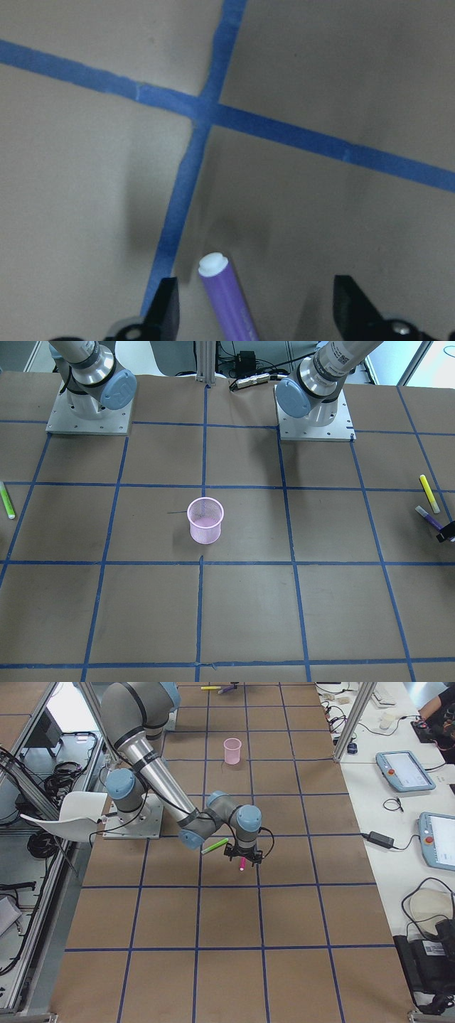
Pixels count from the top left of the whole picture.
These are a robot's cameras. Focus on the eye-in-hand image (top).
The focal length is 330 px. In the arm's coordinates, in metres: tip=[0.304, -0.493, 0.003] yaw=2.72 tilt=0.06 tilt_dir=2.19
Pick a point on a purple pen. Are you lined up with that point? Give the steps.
Purple pen: at (228, 301)
Spot straight below the gripper: (252, 278)
Error right in the image ≈ -0.013 m
Error up in the image ≈ -0.008 m
Image right, in the arm's axes = (cos(yaw), sin(yaw)) = (cos(2.72), sin(2.72)) = (-0.912, 0.409)
Image up, in the arm's axes = (-sin(yaw), cos(yaw)) = (-0.409, -0.912)
Move = error right × image right + error up × image up = -0.013 × (-0.912, 0.409) + (-0.008) × (-0.409, -0.912) = (0.015, 0.002) m
Target = tip + move = (0.304, -0.493) + (0.015, 0.002) = (0.319, -0.491) m
Length of the move = √(0.015² + 0.002²) = 0.015 m
Lined up (within 0.02 m)? 0.015 < 0.02, so yes
